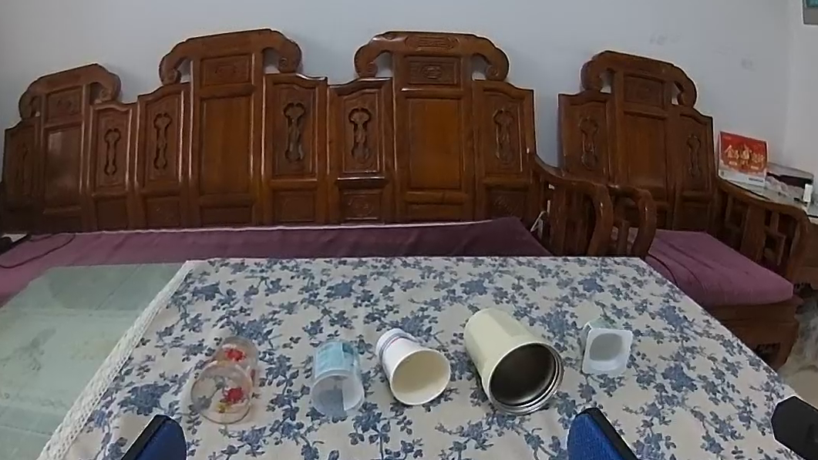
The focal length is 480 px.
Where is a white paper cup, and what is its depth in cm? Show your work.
Location: (419, 372)
Edge pixels: (393, 395), (423, 345)
Apparent size = √((423 − 393)² + (395 − 345)²) = 58 px
Actual size ≈ 6.5 cm
Distance = focal length × actual size ÷ apparent size = 480 × 6.5 ÷ 58 = 53.8 cm
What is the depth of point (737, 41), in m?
1.399
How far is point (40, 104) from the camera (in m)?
1.469
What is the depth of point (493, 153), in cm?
154.3
